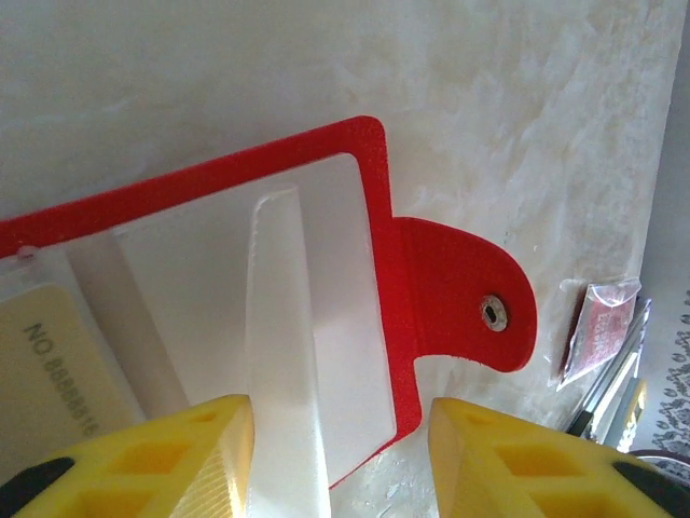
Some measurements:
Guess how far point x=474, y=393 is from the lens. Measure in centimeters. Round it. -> around 23 cm
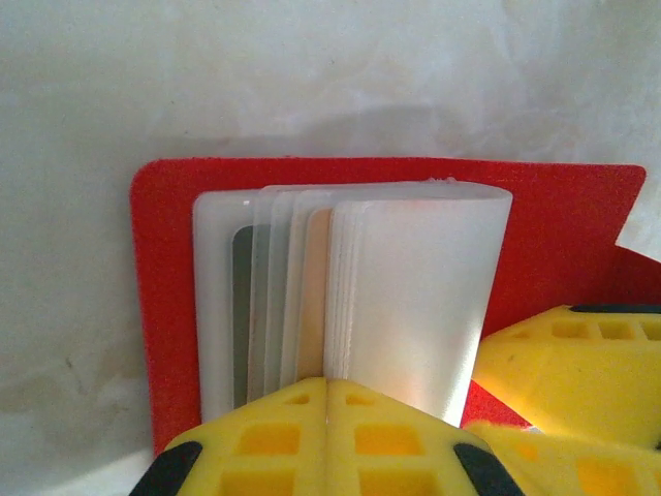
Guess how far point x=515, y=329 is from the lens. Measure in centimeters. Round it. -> around 13 cm
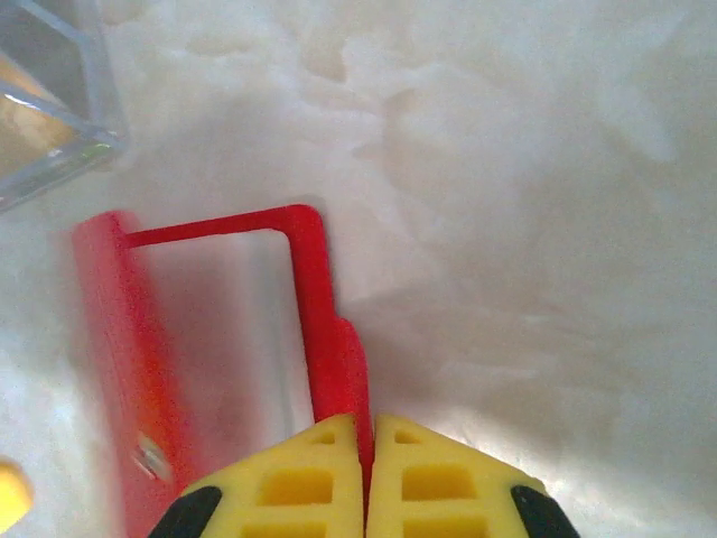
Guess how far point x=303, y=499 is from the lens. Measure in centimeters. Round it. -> around 7 cm
